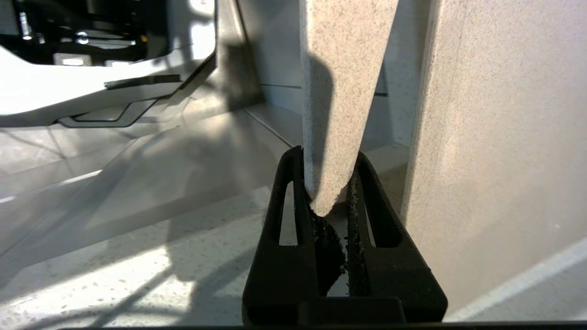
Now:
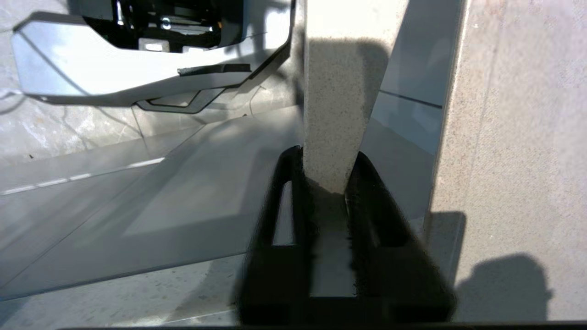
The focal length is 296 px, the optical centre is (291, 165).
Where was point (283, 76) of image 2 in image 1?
[212, 86]
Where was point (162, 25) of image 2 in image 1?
[78, 40]
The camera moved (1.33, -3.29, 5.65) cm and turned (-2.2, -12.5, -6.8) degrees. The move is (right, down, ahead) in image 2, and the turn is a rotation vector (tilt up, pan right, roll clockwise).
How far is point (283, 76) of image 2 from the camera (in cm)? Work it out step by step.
Same point in image 1: (212, 86)
Lens distortion: small
Corrected for the turn = (212, 86) rotated by (2.2, 12.5, 6.8) degrees = (288, 71)
Disparity in x = 288 − 283 = 5 px, too small to triangulate
Estimated depth ≈ 94.2 cm
